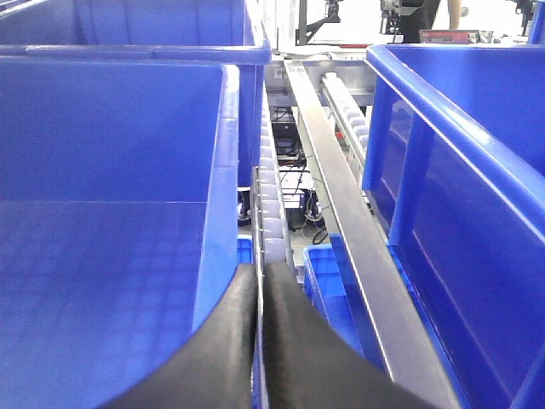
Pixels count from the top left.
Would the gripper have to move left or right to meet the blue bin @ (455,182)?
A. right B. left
A

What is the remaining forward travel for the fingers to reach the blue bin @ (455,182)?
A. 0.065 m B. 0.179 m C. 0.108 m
B

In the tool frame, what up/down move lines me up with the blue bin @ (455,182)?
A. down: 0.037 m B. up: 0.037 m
A

